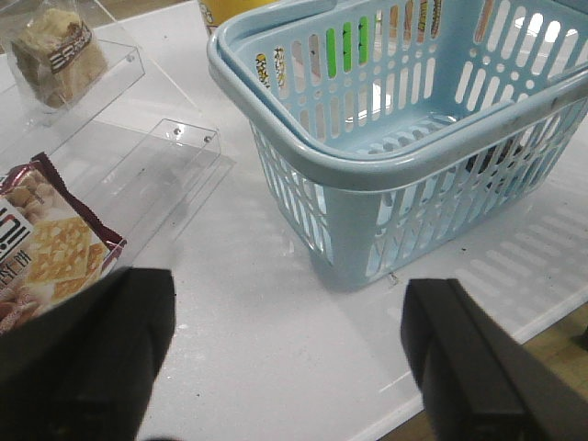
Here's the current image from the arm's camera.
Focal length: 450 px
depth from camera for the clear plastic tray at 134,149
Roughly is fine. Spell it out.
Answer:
Five hundred seventy-four millimetres.
